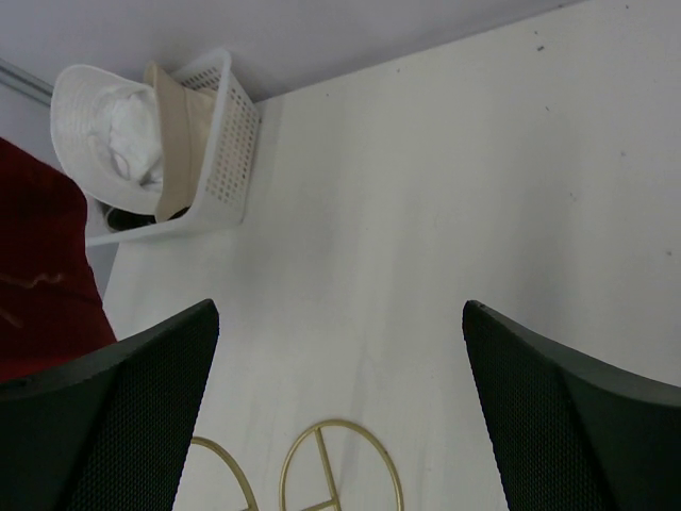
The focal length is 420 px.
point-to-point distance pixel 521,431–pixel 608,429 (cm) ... 3.6
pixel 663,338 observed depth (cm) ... 29.7
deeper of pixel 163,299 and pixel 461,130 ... pixel 163,299
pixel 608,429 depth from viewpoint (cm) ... 6.8
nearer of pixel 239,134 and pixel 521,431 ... pixel 521,431
